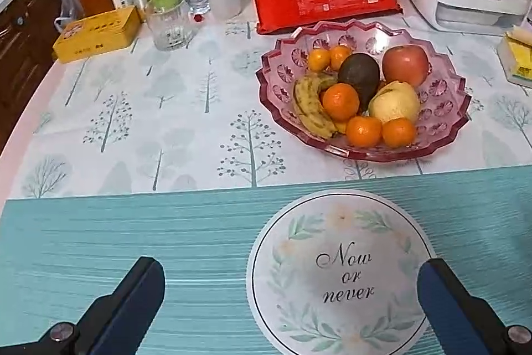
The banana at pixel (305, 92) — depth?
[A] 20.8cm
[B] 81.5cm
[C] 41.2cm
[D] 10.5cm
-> [C] 41.2cm
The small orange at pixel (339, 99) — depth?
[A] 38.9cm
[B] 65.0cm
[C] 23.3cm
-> [A] 38.9cm
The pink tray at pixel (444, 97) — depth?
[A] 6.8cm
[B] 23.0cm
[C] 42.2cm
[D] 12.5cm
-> [C] 42.2cm
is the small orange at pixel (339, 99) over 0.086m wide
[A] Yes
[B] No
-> [B] No
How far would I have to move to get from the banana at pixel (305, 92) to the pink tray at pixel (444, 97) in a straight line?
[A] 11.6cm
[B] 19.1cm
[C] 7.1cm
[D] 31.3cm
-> [B] 19.1cm
